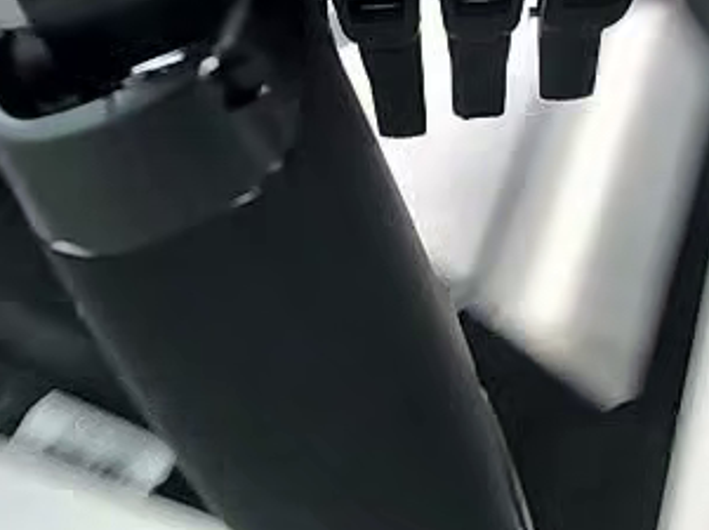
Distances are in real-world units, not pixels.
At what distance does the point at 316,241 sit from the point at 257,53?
0.019 metres

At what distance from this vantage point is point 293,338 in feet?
0.241

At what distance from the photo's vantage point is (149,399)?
7.9 centimetres

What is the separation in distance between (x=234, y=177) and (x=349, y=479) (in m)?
0.042

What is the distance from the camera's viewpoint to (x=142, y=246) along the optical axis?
66 millimetres

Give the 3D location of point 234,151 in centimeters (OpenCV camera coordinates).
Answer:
(-1.0, -1.0, 6.1)

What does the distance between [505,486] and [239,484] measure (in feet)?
0.133

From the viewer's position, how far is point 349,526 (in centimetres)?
9.2

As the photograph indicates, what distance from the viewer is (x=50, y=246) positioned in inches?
2.64

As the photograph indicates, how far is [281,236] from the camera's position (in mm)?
67

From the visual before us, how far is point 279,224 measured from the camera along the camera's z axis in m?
0.067

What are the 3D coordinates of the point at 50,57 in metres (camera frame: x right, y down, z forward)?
(-0.027, -0.018, 0.061)

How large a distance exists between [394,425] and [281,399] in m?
0.014

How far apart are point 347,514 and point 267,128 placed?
52 millimetres

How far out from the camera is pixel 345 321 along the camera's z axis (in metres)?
0.073

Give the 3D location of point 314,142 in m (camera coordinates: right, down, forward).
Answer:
(-0.004, -0.011, 0.064)

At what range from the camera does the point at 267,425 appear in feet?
0.263
